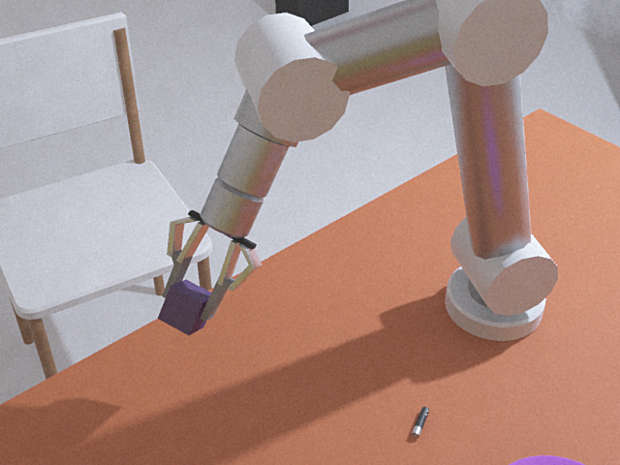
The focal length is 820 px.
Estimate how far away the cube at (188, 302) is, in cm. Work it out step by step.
Real size ≈ 5.7 cm
Edge pixels: (176, 328), (197, 286)
Size in pixels = √((197 − 176)² + (328 − 286)²) = 47 px
Depth = focal length × real size / size in pixels = 820 × 5.7 / 47 = 99.4 cm
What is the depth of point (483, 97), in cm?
89.7
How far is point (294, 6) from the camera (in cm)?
362.3
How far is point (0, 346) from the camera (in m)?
2.205
